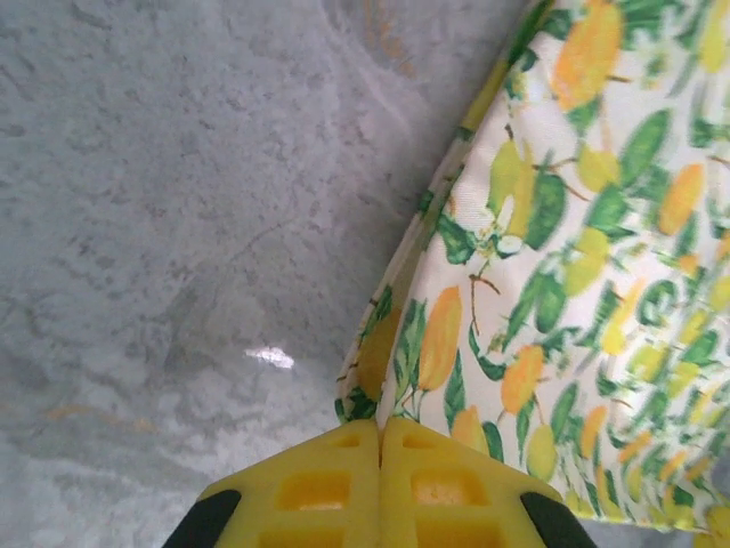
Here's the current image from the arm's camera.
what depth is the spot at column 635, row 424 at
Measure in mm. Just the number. 209
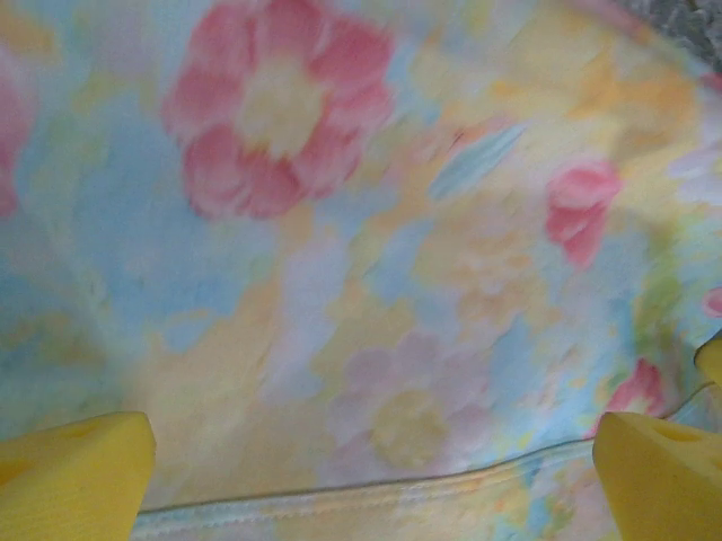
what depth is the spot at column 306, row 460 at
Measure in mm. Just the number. 128
